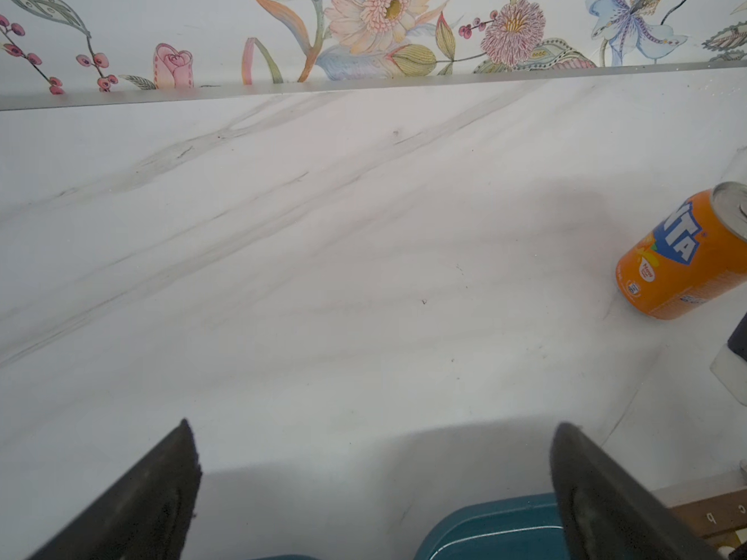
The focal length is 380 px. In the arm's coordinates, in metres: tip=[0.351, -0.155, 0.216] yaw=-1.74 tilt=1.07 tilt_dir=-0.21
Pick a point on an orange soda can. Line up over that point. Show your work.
Orange soda can: at (728, 234)
Where the gripper would land: (351, 490)
Error right in the picture ≈ 0.253 m
Error up in the picture ≈ 0.132 m
Picture right, in the arm's axes = (cos(yaw), sin(yaw)) = (cos(-1.74), sin(-1.74)) = (-0.168, -0.986)
Picture up, in the arm's axes = (-sin(yaw), cos(yaw)) = (0.986, -0.168)
Move = error right * picture right + error up * picture up = 0.253 * (-0.168, -0.986) + 0.132 * (0.986, -0.168) = (0.088, -0.272) m
Target = tip + move = (0.351, -0.155) + (0.088, -0.272) = (0.439, -0.427) m
Length of the move = sqrt(0.088^2 + (-0.272)^2) = 0.286 m
Lined up before the move (within 0.02 m)? 0.286 >= 0.02, so no
